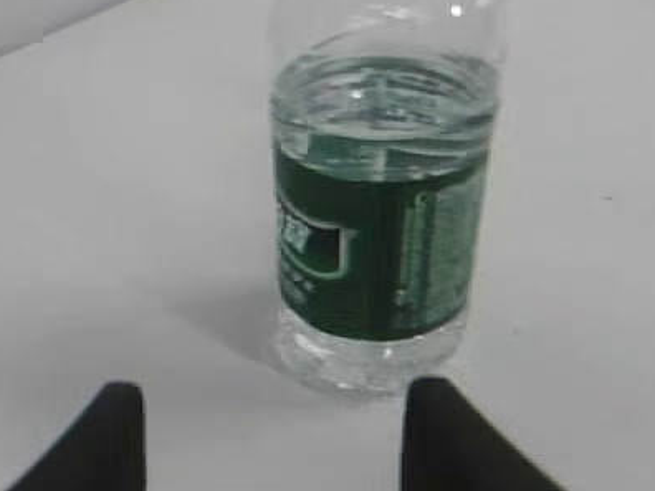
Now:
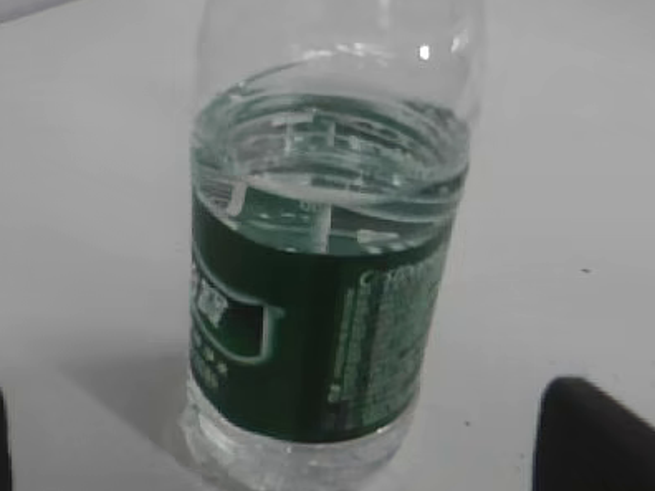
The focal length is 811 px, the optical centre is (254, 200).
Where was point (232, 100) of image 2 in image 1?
[301, 65]
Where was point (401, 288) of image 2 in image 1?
[449, 205]
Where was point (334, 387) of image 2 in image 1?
[401, 292]
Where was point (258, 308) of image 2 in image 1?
[336, 231]
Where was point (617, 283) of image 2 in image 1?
[644, 205]
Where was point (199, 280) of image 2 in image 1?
[284, 216]
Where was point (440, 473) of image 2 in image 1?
[494, 365]
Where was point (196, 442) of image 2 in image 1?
[289, 355]
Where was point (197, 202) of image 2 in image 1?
[279, 151]
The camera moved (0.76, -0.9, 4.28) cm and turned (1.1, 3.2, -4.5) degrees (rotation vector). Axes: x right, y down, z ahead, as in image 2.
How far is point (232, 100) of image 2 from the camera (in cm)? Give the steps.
Same point in image 1: (301, 65)
Lens distortion: small
Without the rotation = (301, 65) rotated by (-1.1, -3.2, 4.5) degrees = (265, 84)
Parallax in x = 265 − 232 = 33 px
Pixels from centre = 265 − 254 = 11 px
Depth = (focal length × move right − pixels from centre × move ahead) ÷ parallax = (811 × 0.76 − 11 × 4.28) ÷ 33 = (616.36 − 47.08) ÷ 33 = 569.28 ÷ 33 = 17.3 cm
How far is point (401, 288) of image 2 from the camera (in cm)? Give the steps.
Same point in image 1: (449, 205)
Lens distortion: small
Without the rotation = (449, 205) rotated by (-1.1, -3.2, 4.5) degrees = (400, 234)
Parallax in y = 234 − 288 = -54 px
Pixels from centre = 234 − 200 = 34 px
Depth = (focal length × move down − pixels from centre × move ahead) ÷ parallax = (811 × (-0.9) − 34 × 4.28) ÷ (-54) = (-729.9 − 145.52) ÷ (-54) = -875.42 ÷ (-54) = 16.2 cm
